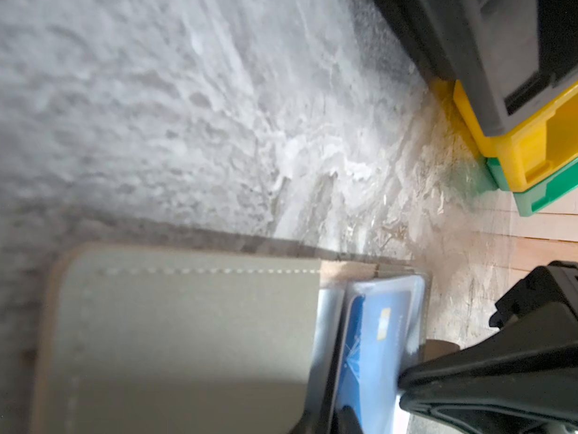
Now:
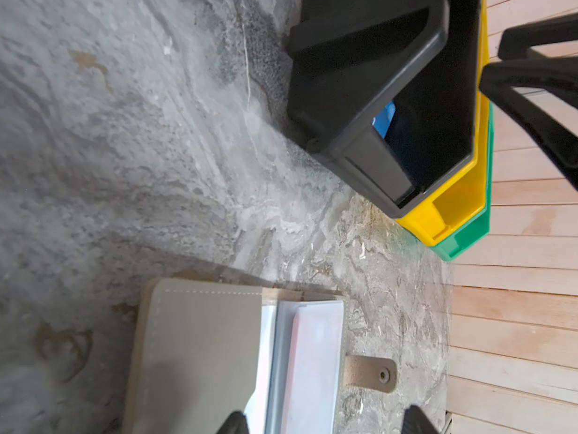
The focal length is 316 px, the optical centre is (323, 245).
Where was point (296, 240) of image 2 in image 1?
[364, 192]
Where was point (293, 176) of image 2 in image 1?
[363, 86]
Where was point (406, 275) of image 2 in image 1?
[479, 231]
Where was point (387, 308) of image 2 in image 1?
[460, 273]
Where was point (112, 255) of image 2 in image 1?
[0, 243]
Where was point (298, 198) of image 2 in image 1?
[369, 125]
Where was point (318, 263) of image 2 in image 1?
[392, 224]
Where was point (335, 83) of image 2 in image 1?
out of view
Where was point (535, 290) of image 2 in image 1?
out of view
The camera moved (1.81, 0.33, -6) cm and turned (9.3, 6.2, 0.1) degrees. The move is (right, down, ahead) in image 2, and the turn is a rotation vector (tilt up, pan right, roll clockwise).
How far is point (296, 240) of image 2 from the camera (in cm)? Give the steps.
In image 1: (364, 192)
Lens distortion: small
With the camera's turn undone = (364, 192) rotated by (-9.3, -6.2, -0.1) degrees = (329, 244)
Shift in x = 329 - 296 = 33 px
Pixels from centre = 329 - 323 = 6 px
Depth = (focal length * move right - pixels from centre * move ahead) / shift = (316 * 1.81 - 6 * (-6)) / 33 = (571.96 - (-36)) / 33 = 607.96 / 33 = 18.4 cm
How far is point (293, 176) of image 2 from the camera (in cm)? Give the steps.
In image 1: (363, 86)
Lens distortion: small, but non-square pixels can throw off triangulation
Depth ≈ 17.3 cm
